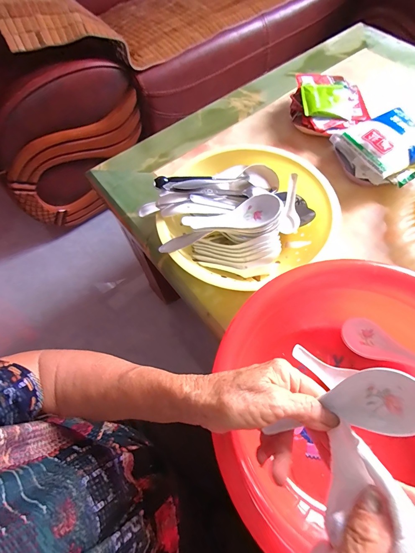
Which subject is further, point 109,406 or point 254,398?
point 109,406

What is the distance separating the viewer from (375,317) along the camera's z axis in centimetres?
37.1

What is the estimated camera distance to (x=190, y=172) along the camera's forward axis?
18.71 inches

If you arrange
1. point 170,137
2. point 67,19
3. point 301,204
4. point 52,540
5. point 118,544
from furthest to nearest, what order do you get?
point 67,19 > point 170,137 > point 301,204 > point 118,544 > point 52,540

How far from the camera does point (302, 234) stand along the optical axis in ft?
1.50

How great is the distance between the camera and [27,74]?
73.0cm

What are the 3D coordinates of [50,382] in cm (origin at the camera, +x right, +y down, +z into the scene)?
(-15.1, 10.2, 28.6)

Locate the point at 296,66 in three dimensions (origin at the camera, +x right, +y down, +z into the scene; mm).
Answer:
(206, -488, 689)

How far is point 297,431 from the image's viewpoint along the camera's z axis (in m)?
0.35

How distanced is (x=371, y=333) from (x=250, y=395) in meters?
0.24

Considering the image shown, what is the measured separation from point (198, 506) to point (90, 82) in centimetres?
98.0

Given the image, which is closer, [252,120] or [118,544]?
[118,544]

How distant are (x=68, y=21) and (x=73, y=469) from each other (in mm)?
968

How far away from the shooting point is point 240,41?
0.97 meters

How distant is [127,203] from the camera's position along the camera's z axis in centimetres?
51.5

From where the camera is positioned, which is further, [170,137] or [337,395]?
[170,137]

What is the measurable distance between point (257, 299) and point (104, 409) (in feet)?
0.62

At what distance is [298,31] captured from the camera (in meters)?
1.03

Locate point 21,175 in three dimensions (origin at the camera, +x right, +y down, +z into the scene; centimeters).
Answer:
(-52.8, -28.5, 84.2)

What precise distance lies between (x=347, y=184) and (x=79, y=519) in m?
0.57

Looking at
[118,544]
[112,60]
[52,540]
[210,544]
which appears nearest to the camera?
[52,540]

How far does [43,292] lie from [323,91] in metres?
1.02

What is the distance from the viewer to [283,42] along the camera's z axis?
1025 mm
